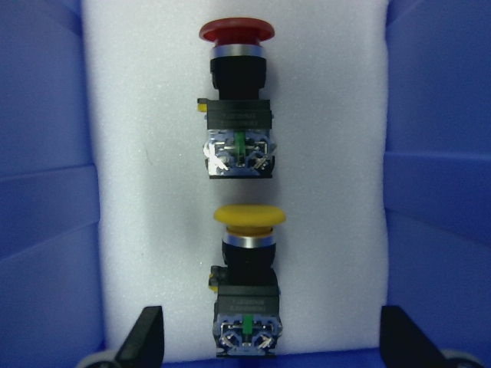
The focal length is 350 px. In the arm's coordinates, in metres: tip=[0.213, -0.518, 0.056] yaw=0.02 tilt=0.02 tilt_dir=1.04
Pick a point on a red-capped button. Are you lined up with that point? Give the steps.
Red-capped button: pixel (249, 31)
Spot straight below the gripper: (271, 296)
Error right in the picture ≈ -0.010 m
Error up in the picture ≈ 0.129 m
Picture right, in the arm's axes = (cos(yaw), sin(yaw)) = (cos(0.02), sin(0.02)) = (1.000, 0.020)
Picture up, in the arm's axes = (-sin(yaw), cos(yaw)) = (-0.020, 1.000)
Move = error right × picture right + error up × picture up = -0.010 × (1.000, 0.020) + 0.129 × (-0.020, 1.000) = (-0.013, 0.129) m
Target = tip + move = (0.213, -0.518) + (-0.013, 0.129) = (0.200, -0.389) m
Length of the move = √((-0.013)² + 0.129²) = 0.130 m
Lined up (within 0.02 m)? 0.130 ≥ 0.02, so no
